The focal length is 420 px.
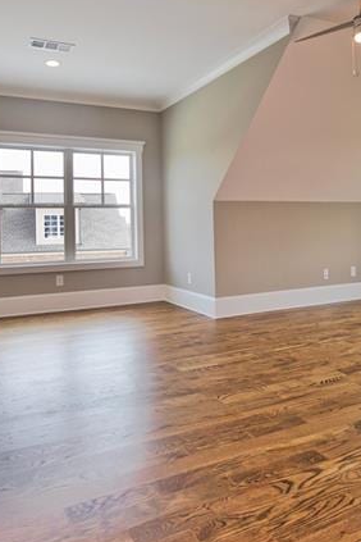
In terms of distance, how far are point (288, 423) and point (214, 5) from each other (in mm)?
3051

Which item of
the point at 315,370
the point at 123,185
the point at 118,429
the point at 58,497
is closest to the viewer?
the point at 58,497

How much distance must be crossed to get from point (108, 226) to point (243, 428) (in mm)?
4012

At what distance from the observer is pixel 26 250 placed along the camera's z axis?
5.33 metres

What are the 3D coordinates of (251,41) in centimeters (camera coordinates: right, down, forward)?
(68, -220, 381)

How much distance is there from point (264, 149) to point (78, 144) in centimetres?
250

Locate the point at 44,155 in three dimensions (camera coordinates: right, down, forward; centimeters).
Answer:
(-181, -154, 533)

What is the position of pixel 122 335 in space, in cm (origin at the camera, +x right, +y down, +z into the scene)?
(-60, 63, 429)

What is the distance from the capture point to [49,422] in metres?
2.46

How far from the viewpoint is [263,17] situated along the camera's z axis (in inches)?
132

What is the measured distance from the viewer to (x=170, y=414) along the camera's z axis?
2.53 m

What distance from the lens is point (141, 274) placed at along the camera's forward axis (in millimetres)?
5966

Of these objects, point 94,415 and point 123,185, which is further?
point 123,185

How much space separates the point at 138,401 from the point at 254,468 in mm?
936

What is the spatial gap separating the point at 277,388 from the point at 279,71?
9.12 ft

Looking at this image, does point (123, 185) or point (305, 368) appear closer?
point (305, 368)

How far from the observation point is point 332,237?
5847 mm

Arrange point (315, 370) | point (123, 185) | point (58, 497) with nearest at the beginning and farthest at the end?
point (58, 497) < point (315, 370) < point (123, 185)

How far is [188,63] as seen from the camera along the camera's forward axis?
4278mm

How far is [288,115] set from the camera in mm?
4262

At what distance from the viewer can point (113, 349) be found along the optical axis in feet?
12.6

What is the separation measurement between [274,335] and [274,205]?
6.02 feet

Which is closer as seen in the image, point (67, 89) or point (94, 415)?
point (94, 415)
